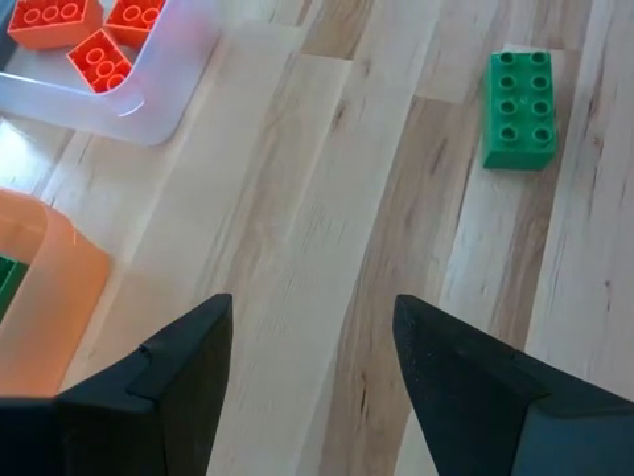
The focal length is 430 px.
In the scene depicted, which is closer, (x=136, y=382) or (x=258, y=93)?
(x=136, y=382)

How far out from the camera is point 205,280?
24.2 cm

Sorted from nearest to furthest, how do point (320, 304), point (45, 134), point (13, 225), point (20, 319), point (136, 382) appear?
point (136, 382)
point (20, 319)
point (320, 304)
point (13, 225)
point (45, 134)

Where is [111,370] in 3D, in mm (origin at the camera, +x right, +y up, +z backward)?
(-32, -21, -64)

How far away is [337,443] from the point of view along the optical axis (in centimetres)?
20.7

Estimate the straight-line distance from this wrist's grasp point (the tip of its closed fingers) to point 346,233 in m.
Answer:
0.136

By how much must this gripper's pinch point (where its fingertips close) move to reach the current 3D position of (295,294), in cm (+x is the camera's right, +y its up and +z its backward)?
(-1.3, -1.1, -12.5)

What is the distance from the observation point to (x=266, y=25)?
0.988ft

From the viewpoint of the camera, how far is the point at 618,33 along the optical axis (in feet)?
0.872

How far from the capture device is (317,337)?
8.87 inches

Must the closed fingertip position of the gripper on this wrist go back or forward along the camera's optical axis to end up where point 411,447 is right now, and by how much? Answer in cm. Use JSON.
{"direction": "forward", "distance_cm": 9.4}

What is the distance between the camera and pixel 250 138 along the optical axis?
27.1cm

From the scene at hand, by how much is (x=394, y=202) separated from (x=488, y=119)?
6.6 cm

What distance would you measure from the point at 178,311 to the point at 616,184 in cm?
24.5

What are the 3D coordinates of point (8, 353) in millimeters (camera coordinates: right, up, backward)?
(-142, -53, -184)

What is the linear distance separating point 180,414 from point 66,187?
0.873 ft

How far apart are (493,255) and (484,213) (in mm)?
24

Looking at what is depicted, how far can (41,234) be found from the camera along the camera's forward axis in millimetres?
265

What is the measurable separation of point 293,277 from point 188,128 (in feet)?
0.414

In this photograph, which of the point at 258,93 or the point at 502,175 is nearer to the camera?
the point at 502,175

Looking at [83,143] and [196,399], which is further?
[83,143]

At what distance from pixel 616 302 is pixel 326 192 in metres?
0.154

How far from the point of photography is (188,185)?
0.868 ft

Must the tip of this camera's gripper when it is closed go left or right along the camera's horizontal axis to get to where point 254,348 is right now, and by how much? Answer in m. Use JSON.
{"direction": "left", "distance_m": 0.035}

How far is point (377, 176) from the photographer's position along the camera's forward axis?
25.3 centimetres

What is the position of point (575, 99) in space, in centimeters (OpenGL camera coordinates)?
(14.6, 7.8, -25.5)

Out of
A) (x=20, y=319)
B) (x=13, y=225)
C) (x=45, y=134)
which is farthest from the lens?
(x=45, y=134)
